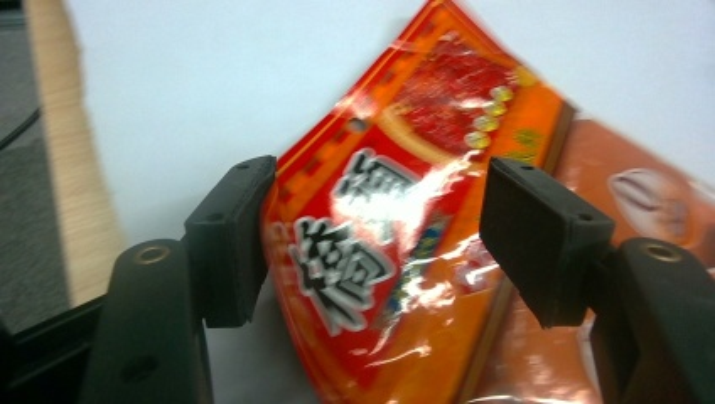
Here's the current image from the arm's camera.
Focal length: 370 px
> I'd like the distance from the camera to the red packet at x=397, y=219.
12.4 centimetres
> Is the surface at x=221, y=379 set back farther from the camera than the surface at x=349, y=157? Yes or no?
no
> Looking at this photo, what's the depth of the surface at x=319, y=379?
9.7 centimetres
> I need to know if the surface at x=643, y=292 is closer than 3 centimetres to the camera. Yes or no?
no
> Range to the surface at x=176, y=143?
12.7 centimetres
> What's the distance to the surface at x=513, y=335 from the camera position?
10.7 centimetres
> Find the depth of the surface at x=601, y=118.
19.4 centimetres
